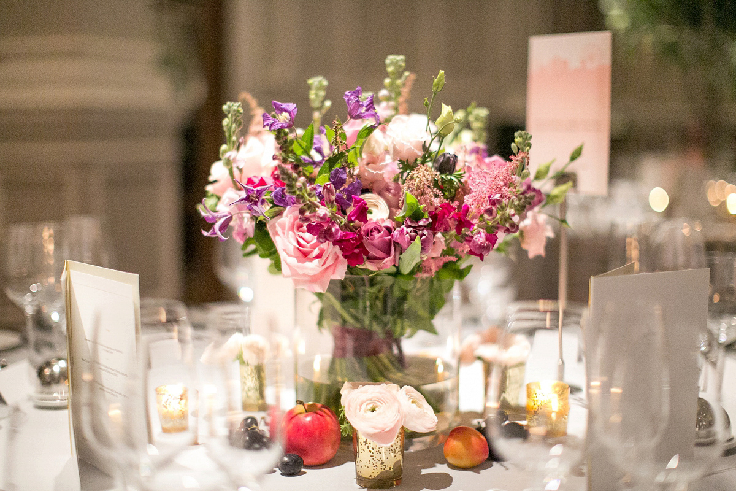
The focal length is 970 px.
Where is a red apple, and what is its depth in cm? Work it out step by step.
Location: (311, 432)
Edge pixels: (297, 401), (327, 461)
Apparent size = sqrt((327 - 297)^2 + (461 - 401)^2) = 67 px
Physical size: about 7.9 cm
Depth = focal length * physical size / apparent size = 970 * 7.9 / 67 = 114.4 cm
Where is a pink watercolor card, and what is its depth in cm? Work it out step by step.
Location: (571, 104)
Edge pixels: (564, 34), (581, 193)
Apparent size = sqrt((581 - 564)^2 + (193 - 34)^2) = 160 px
Physical size: about 23.3 cm
Depth = focal length * physical size / apparent size = 970 * 23.3 / 160 = 141.3 cm
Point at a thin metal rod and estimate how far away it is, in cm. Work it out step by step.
Location: (562, 285)
Edge pixels: (560, 380), (564, 197)
Apparent size = sqrt((564 - 560)^2 + (380 - 197)^2) = 183 px
Physical size: about 26.9 cm
Depth = focal length * physical size / apparent size = 970 * 26.9 / 183 = 142.6 cm
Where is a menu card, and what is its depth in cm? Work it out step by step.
Location: (99, 344)
Edge pixels: (91, 464), (103, 268)
Apparent size = sqrt((103 - 91)^2 + (464 - 268)^2) = 196 px
Physical size: about 22.4 cm
Depth = focal length * physical size / apparent size = 970 * 22.4 / 196 = 110.9 cm
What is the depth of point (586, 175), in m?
1.414
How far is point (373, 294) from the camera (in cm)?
120.2
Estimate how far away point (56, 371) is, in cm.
136.9
